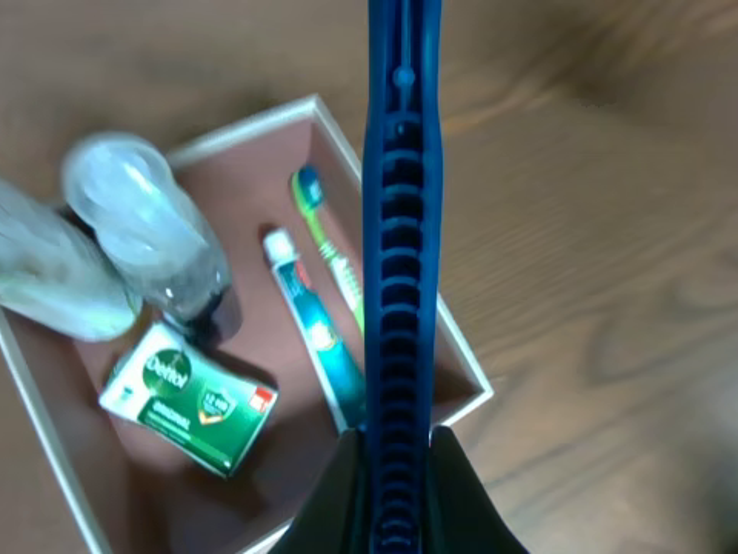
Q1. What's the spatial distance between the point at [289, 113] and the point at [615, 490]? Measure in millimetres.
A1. 334 mm

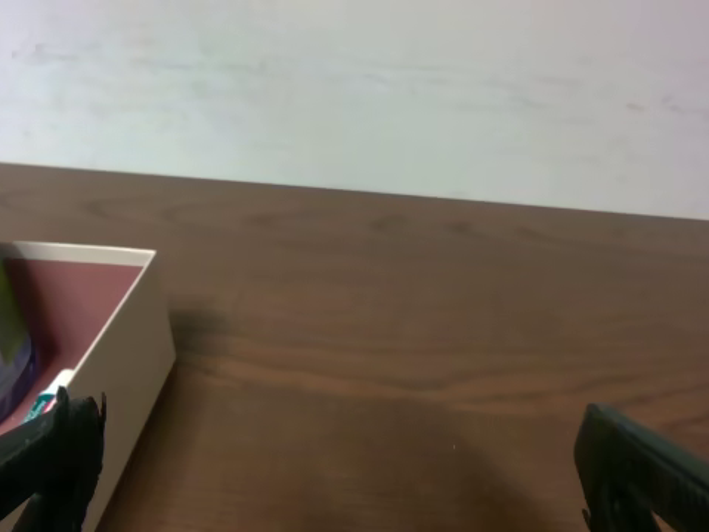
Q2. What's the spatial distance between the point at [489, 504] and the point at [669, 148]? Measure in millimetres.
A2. 483 mm

